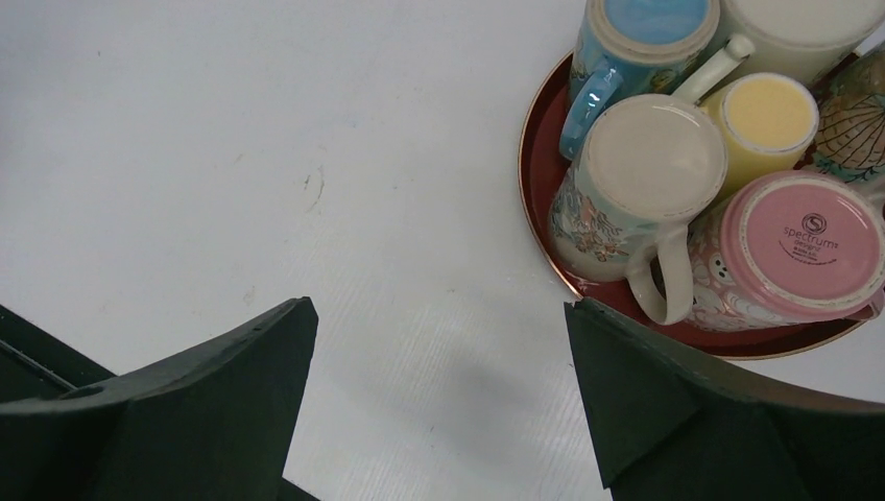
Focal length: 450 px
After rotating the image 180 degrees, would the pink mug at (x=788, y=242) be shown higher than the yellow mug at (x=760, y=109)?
yes
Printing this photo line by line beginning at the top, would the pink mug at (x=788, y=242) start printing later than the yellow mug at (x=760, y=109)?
yes
